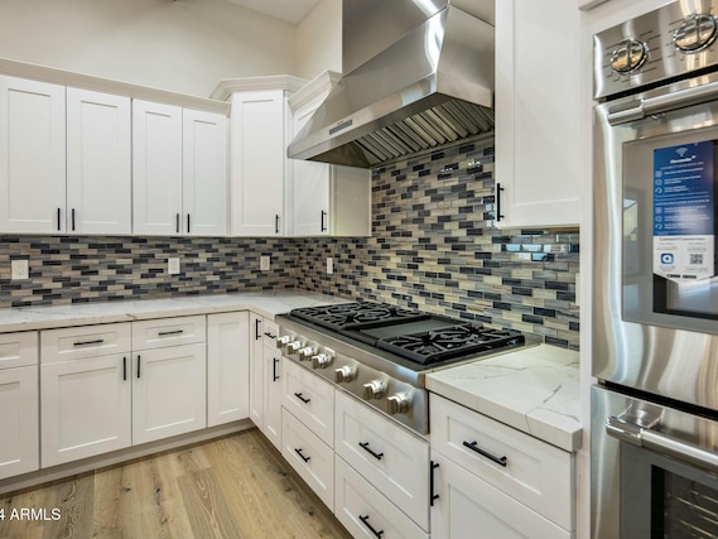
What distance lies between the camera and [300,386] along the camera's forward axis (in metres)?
2.11

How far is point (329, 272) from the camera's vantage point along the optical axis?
321 cm

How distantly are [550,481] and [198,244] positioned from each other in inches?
117

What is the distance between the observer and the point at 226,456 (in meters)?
2.62

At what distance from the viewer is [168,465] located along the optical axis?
8.31ft

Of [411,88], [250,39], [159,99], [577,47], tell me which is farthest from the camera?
[250,39]

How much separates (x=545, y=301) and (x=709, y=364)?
960 mm

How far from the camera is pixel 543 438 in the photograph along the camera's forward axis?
0.97 metres

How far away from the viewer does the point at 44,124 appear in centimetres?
252

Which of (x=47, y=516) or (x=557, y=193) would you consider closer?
(x=557, y=193)

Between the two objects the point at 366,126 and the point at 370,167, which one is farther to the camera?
the point at 370,167

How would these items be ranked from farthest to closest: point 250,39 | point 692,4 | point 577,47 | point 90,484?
1. point 250,39
2. point 90,484
3. point 577,47
4. point 692,4

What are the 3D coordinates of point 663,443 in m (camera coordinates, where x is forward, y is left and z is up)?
(0.76, -0.58, -0.33)

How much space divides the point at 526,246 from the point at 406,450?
3.13 ft

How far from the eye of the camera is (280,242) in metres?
3.64

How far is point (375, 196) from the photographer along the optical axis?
269 centimetres

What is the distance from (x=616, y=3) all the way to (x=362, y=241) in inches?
81.6

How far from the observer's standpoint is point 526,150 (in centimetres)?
131

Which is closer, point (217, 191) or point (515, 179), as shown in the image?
point (515, 179)

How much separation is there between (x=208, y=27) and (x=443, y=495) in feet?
11.7

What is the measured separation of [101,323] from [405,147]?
2.00 m

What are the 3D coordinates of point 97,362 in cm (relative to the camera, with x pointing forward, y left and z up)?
(242, 150, -54)

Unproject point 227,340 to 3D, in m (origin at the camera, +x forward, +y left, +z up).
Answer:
(2.80, 0.88, -0.47)
